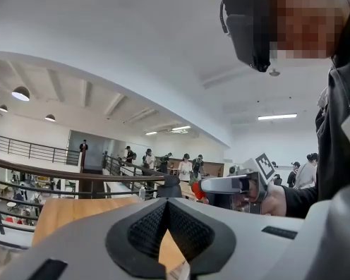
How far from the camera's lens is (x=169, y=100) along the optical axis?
1.633 metres

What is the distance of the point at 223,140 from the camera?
10.559 ft

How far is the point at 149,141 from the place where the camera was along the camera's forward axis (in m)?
6.408

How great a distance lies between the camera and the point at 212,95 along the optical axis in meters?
2.807

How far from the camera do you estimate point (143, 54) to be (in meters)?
1.308

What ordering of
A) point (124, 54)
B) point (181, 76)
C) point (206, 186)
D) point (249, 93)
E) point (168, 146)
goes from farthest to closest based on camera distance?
point (168, 146) → point (249, 93) → point (181, 76) → point (124, 54) → point (206, 186)

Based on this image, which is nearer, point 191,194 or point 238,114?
point 191,194

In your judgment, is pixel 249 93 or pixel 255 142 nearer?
pixel 249 93

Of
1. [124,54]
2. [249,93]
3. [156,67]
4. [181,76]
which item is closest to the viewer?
[124,54]

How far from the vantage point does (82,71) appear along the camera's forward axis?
2.513 feet

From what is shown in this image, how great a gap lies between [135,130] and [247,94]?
5479 mm

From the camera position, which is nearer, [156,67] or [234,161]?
[156,67]

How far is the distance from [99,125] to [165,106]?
477.0cm

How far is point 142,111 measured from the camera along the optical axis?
450.2 centimetres

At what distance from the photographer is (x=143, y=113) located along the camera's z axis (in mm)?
4456

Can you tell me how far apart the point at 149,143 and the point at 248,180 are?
6.446 m

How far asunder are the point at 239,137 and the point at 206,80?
8.670 feet

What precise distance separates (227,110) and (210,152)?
6.047 feet

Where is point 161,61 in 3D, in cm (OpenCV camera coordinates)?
(-20.9, -130.4, 155.8)

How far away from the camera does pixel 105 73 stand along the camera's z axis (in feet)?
3.062

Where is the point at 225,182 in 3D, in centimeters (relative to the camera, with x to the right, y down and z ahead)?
(10.5, 8.4, 19.6)

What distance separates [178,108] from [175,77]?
0.597 metres

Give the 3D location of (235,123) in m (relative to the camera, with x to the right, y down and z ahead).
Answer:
(2.444, -0.680, 4.014)
